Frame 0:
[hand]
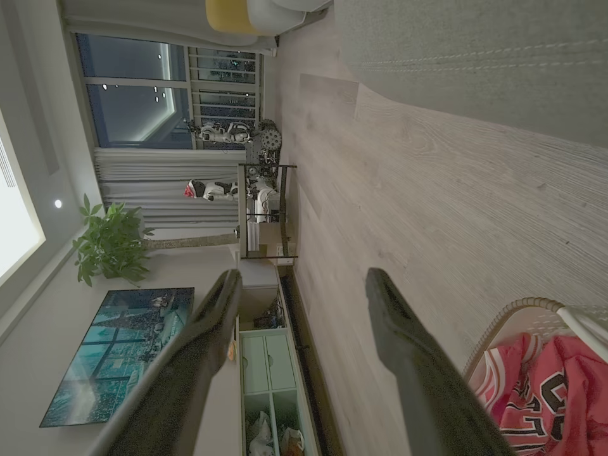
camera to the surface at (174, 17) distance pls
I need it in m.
2.92 meters

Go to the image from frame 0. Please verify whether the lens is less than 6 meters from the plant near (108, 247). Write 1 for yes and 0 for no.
1

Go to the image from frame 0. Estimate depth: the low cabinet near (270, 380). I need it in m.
1.74 meters

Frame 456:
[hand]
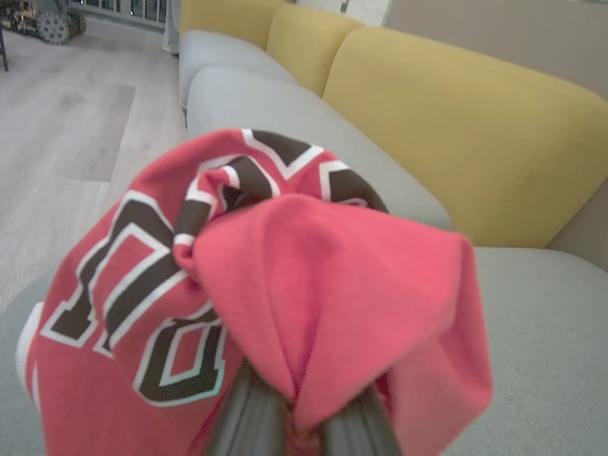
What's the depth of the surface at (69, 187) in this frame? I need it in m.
0.98 meters

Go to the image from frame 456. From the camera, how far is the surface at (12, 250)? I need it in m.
0.74 meters

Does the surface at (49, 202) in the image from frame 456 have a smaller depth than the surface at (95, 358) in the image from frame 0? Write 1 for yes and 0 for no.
1

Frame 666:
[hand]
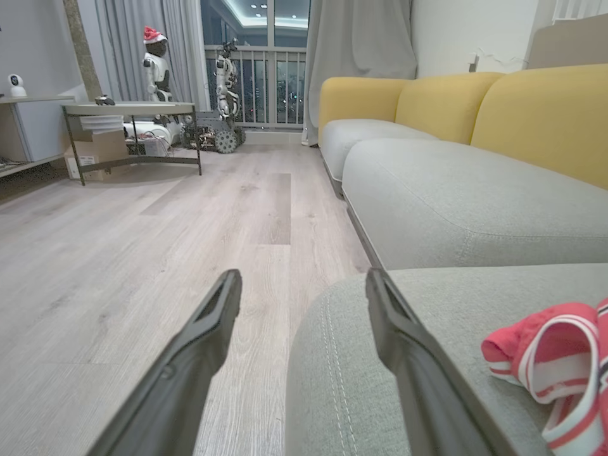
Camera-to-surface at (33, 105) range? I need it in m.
1.66 meters

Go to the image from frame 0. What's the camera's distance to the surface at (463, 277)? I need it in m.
0.68 meters

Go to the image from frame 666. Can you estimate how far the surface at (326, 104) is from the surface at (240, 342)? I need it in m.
2.28 meters

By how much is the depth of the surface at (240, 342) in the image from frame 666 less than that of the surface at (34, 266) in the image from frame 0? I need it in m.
2.17 meters

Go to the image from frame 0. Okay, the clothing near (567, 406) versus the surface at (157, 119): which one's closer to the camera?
the clothing near (567, 406)

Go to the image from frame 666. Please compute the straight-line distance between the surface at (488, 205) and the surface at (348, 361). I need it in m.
0.50 meters

